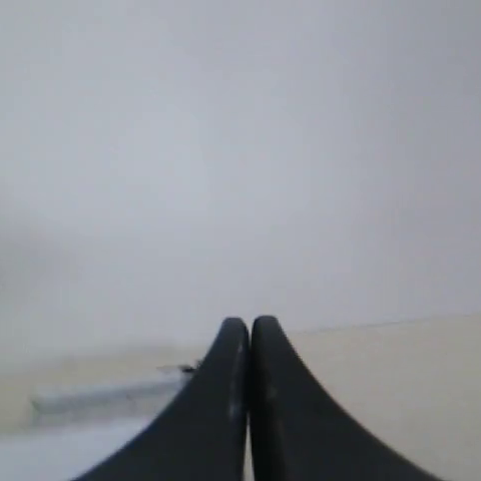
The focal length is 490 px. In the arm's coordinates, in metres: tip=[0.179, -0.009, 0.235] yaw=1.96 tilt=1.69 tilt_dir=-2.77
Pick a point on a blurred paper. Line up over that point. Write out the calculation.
Blurred paper: at (55, 456)
Spot straight below the gripper: below the image
Error right in the image ≈ -0.205 m
Error up in the image ≈ 0.295 m
Image right, in the arm's axes = (cos(yaw), sin(yaw)) = (cos(1.96), sin(1.96)) = (-0.379, 0.925)
Image up, in the arm's axes = (-sin(yaw), cos(yaw)) = (-0.925, -0.379)
Move = error right × image right + error up × image up = -0.205 × (-0.379, 0.925) + 0.295 × (-0.925, -0.379) = (-0.195, -0.301) m
Target = tip + move = (0.179, -0.009) + (-0.195, -0.301) = (-0.016, -0.310) m
Distance to move = √((-0.195)² + (-0.301)²) = 0.359 m
Lined up already (within 0.02 m)? 0.359 ≥ 0.02, so no
